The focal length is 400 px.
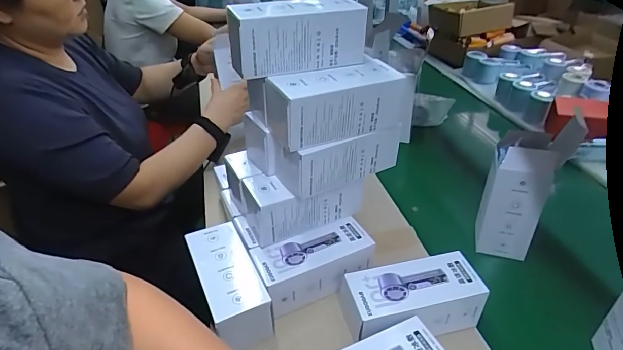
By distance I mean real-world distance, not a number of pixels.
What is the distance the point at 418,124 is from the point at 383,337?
0.66m

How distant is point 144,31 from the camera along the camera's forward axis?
145.5cm

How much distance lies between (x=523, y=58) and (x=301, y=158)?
1020 mm

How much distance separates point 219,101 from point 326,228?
549 millimetres

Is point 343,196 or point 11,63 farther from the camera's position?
point 11,63

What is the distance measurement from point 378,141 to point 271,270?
0.732ft

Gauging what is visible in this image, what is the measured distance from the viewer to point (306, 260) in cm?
53.6

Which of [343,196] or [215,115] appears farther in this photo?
[215,115]

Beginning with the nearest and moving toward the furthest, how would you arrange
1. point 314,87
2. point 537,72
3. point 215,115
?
point 314,87, point 215,115, point 537,72

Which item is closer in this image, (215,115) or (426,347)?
(426,347)

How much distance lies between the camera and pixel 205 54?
900 millimetres

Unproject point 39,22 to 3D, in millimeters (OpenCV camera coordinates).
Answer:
(-439, -246, 643)

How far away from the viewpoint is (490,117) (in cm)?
107.8

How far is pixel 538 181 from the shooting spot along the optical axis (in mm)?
546

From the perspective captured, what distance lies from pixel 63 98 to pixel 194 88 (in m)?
0.37

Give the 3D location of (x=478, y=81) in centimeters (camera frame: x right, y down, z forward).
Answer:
(50.2, -28.1, 119.8)

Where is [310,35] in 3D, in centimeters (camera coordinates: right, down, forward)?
(-0.2, -16.8, 48.0)

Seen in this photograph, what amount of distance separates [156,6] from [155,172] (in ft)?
2.86

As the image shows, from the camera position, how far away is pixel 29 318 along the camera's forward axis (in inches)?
7.29

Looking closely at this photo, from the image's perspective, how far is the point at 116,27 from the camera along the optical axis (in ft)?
4.90

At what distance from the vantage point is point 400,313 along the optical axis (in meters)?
0.46

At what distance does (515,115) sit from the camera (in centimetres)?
101.9

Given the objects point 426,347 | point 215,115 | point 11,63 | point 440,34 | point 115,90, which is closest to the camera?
point 426,347
